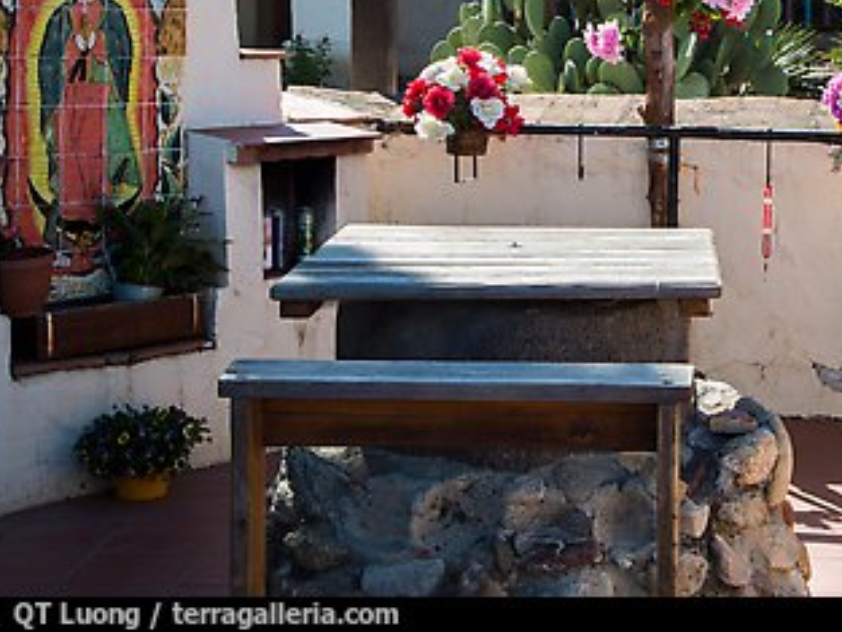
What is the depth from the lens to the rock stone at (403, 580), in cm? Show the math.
Opposite edges: (361, 577), (444, 577)
Real span parallel to the image plane ~ 23.8 cm
Apparent span = 444 - 361 = 83 px
Focal length ~ 1930 px
Distance = focal length * real span / apparent span = 1930 * 23.8 / 83 = 553.4 cm
